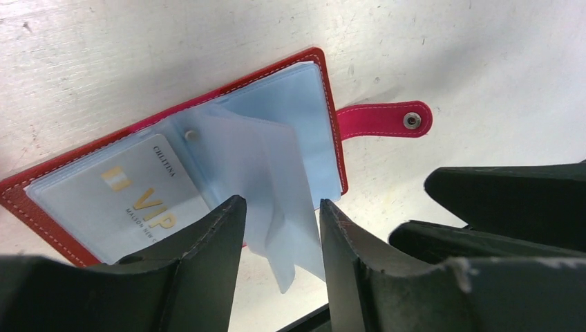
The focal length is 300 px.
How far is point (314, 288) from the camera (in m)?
0.266
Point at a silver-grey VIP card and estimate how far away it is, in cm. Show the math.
Position in the image: (127, 200)
Edges: (64, 227), (184, 169)
Apparent size = sqrt((184 - 64)^2 + (227 - 169)^2) = 133 px
Actual size: about 6.0 cm
Depth = focal length * actual size / apparent size = 300 * 6.0 / 133 = 13.5 cm
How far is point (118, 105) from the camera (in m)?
0.129
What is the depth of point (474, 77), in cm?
22.1
